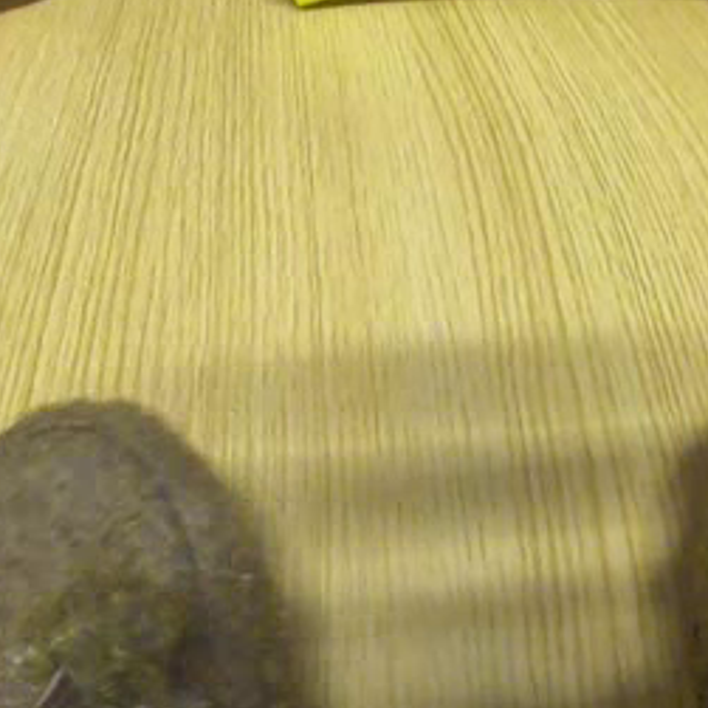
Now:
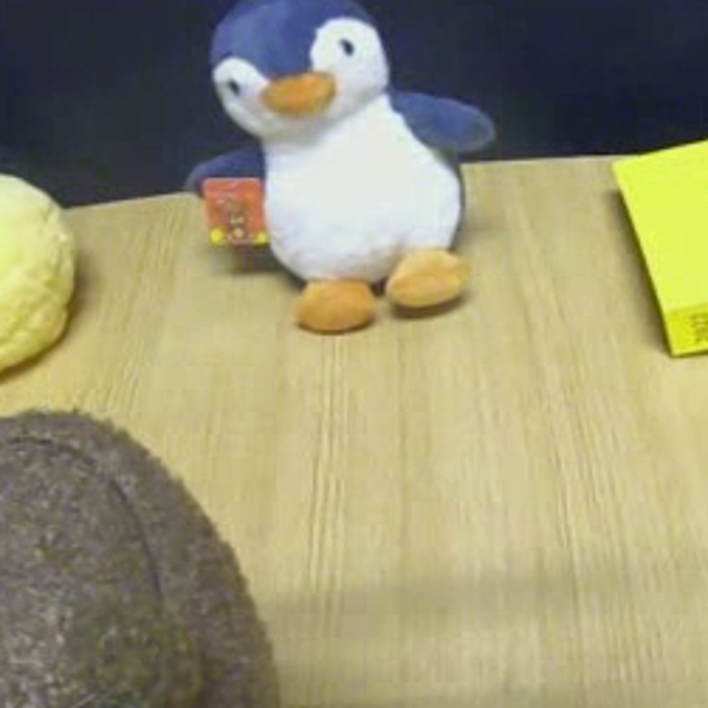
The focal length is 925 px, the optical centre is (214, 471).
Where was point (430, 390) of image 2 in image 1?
[6, 82]
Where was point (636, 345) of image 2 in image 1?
[257, 5]
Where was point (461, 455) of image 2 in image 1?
[3, 135]
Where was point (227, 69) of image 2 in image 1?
out of view
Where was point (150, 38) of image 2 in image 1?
out of view
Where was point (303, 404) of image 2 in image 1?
out of view
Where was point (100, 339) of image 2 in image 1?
out of view
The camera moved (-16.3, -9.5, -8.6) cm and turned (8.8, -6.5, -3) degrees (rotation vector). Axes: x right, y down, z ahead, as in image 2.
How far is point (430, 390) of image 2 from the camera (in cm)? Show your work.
Match in image 1: (6, 82)
Lens distortion: too large to triangulate
Depth by eye ≈ 49.2 cm
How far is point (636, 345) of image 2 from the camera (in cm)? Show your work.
Match in image 1: (257, 5)
Lens distortion: too large to triangulate
Depth by eye ≈ 47.2 cm
